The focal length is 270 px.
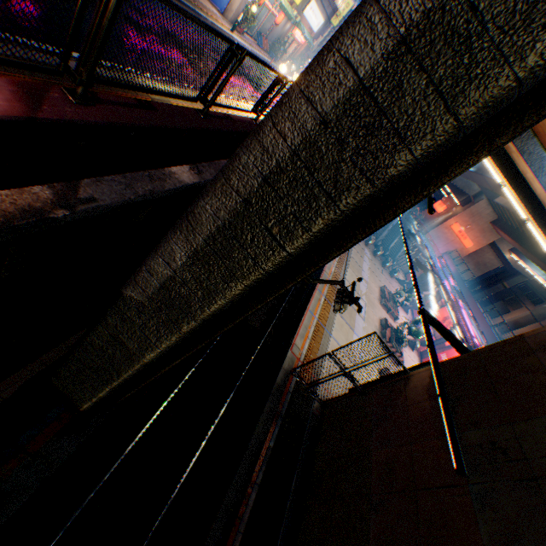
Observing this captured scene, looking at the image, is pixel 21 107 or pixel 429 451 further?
pixel 429 451

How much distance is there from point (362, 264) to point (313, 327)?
58.4 feet

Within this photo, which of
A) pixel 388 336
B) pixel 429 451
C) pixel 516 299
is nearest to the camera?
pixel 429 451

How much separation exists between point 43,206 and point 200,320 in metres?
2.38

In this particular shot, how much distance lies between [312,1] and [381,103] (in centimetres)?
3111

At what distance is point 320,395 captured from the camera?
14.5m

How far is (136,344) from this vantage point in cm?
509

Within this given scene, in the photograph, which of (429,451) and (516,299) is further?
(516,299)

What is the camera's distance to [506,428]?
25.4 ft

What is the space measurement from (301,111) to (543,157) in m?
15.3

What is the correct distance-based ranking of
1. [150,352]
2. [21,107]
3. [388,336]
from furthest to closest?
1. [388,336]
2. [150,352]
3. [21,107]

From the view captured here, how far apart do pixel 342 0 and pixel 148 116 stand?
36188 mm

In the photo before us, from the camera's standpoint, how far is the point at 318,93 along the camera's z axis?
2.48 m

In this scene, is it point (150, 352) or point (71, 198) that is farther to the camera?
point (150, 352)

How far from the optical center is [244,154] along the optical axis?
2949 millimetres

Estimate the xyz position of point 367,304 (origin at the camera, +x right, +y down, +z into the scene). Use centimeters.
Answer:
(922, 313, 2670)

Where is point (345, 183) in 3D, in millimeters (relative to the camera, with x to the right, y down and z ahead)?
(727, -889, 2723)

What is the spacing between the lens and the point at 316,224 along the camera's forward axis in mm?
3000

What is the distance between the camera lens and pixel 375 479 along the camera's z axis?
917 cm

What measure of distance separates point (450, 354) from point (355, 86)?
31.0 meters

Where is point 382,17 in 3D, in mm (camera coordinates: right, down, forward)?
(856, -1994, 2131)

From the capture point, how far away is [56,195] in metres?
3.09

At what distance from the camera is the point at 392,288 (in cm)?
3662
